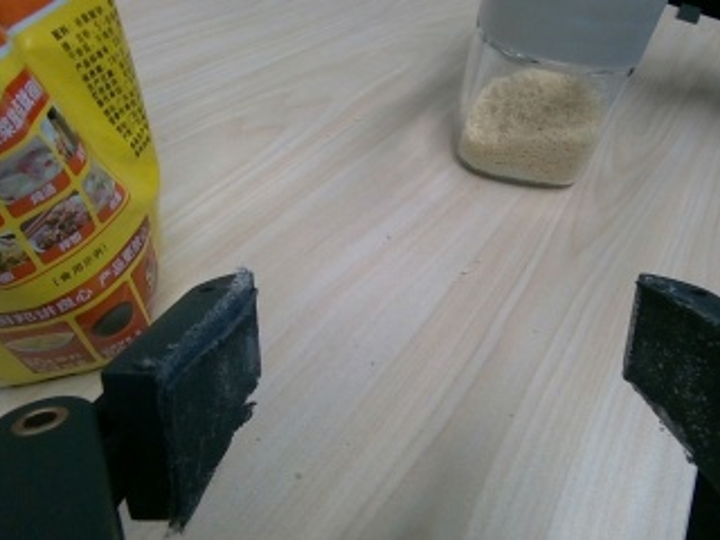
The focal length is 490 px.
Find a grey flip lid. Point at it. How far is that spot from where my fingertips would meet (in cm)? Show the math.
Where the fingertips would meet: pixel (442, 302), depth ~ 11.4 cm
Grey flip lid: pixel (588, 32), depth ~ 19.6 cm
Forward = object depth - fingertip depth = 19.6 - 11.4 = 8.2 cm
Right of the fingertips ~ 6.6 cm
Down from the fingertips ~ -10.3 cm
Total distance = sqrt(forward**2 + right**2 + down**2) = sqrt(8.2**2 + 6.6**2 + (-10.3)**2) = 14.7 cm
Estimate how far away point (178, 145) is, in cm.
24.5
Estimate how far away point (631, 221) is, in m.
0.250
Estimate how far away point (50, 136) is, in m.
0.108
